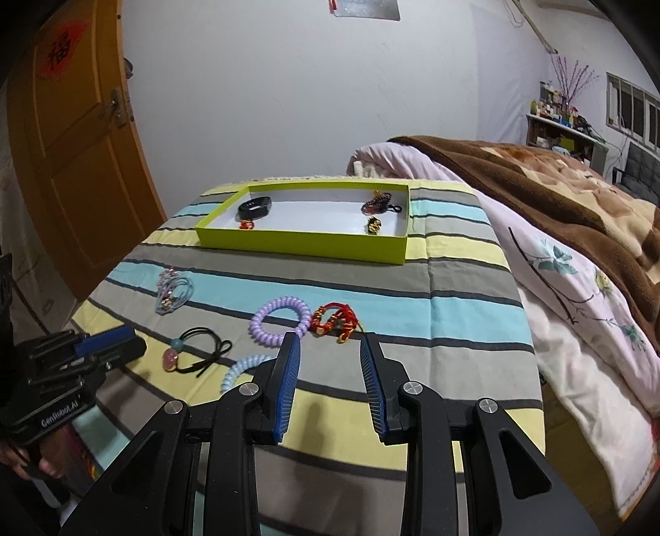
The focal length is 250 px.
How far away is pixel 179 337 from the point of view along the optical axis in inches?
8.38

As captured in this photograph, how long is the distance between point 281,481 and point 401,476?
7.2 centimetres

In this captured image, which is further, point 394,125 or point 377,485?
point 394,125

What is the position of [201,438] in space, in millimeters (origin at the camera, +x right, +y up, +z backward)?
(-41, -52, -62)

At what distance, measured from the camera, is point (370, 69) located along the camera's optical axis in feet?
3.355

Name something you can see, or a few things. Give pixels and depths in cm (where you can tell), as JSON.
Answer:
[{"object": "blue cord bracelet", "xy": [173, 295]}, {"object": "red-gold bracelet", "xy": [334, 322]}, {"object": "pink disc", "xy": [171, 358], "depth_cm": 18.7}, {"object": "orange door", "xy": [78, 164]}, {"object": "green box", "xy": [300, 247], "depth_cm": 27.8}, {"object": "pink quilt", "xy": [578, 313]}]

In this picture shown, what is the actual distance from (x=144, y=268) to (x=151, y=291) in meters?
0.077

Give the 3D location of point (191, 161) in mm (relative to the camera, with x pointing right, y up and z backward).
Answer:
(-735, 621, -1119)

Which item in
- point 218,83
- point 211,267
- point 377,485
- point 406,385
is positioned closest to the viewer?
point 406,385

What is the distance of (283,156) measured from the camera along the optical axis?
125.0cm

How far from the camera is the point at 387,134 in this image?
1.292m

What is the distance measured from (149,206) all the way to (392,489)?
4.015ft

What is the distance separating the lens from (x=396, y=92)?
1132 millimetres

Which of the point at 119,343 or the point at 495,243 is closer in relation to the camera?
the point at 119,343

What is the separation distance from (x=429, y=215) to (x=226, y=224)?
30.8 cm

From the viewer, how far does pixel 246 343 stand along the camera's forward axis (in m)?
0.204

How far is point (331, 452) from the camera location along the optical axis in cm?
13.0

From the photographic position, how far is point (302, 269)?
10.57 inches
